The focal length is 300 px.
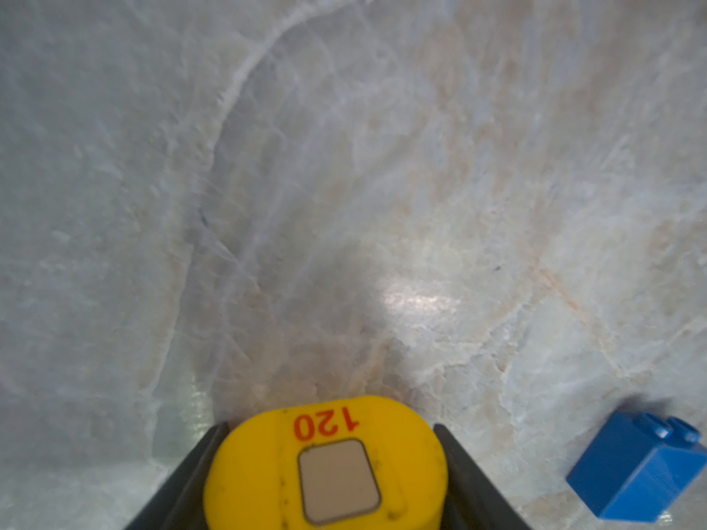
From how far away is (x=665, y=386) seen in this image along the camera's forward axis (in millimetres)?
132

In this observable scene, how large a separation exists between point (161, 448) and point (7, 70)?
9.8cm

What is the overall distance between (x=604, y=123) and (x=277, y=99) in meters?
0.085

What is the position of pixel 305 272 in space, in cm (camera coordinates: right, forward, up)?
(-1.3, 8.0, -0.2)

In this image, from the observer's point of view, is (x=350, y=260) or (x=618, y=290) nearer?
(x=350, y=260)

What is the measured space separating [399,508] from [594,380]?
0.099 metres

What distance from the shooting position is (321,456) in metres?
0.074

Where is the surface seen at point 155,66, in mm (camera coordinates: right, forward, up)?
(-41, 58, 38)

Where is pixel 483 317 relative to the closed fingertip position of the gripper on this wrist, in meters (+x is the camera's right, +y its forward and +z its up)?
(0.051, 0.007, 0.037)

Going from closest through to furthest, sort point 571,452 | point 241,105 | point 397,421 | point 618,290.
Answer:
point 241,105
point 397,421
point 618,290
point 571,452

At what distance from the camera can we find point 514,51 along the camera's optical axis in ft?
0.245

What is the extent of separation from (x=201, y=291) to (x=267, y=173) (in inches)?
1.33

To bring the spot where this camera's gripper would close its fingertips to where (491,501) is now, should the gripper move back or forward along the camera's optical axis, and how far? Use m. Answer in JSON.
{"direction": "back", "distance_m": 0.027}

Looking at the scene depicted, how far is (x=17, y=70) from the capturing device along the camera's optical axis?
0.173ft

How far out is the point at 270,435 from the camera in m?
0.079

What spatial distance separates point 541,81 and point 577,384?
10.2cm

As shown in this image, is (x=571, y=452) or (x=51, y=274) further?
(x=571, y=452)

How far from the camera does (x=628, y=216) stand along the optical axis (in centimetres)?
9.8

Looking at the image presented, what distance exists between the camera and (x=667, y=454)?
0.398 ft

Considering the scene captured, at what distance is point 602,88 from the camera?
0.083 meters

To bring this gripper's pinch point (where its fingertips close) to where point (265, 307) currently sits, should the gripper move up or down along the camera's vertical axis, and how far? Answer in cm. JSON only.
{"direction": "up", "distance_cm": 4.2}

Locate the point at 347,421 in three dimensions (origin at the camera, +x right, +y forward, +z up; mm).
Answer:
(-2, 84, -42)

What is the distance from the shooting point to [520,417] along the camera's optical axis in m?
0.120

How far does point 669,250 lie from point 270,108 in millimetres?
131

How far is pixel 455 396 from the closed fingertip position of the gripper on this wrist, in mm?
49

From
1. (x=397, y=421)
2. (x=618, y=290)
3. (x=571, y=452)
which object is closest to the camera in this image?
(x=397, y=421)

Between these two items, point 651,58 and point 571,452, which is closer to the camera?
point 651,58
